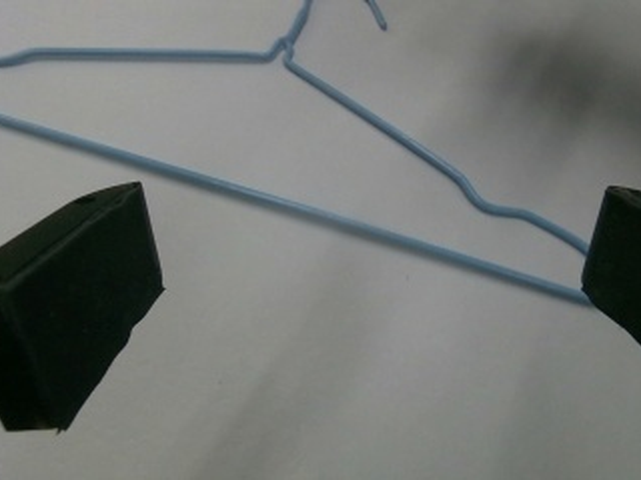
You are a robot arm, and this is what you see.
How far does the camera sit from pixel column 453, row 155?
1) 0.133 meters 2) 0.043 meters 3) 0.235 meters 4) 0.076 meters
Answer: 3
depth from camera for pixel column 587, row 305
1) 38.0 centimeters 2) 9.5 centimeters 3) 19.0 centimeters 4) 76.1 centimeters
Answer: 3
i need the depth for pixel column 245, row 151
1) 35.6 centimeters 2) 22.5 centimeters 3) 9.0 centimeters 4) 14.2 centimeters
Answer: 2
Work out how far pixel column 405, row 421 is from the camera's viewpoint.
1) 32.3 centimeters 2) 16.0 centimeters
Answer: 2
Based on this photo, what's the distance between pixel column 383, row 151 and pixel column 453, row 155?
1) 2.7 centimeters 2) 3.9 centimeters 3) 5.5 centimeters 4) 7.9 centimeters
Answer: 2
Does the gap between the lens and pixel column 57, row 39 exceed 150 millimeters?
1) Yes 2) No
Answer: 1
